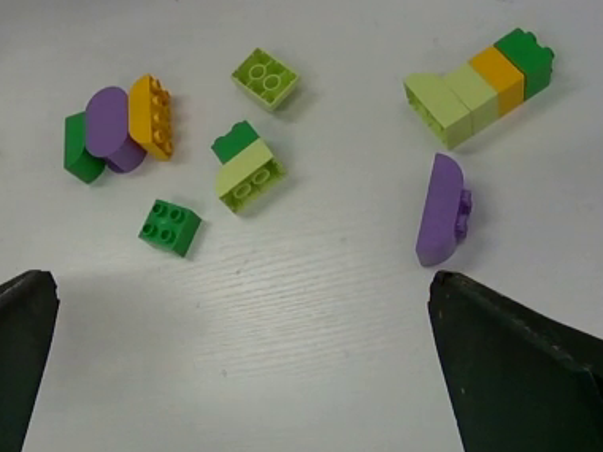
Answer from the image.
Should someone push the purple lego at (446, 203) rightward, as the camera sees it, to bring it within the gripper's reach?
No

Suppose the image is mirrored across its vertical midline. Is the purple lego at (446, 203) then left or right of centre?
Left

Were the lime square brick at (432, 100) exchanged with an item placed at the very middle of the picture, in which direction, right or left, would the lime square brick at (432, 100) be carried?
Left

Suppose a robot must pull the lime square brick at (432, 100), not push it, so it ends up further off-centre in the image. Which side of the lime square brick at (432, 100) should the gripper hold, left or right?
Right

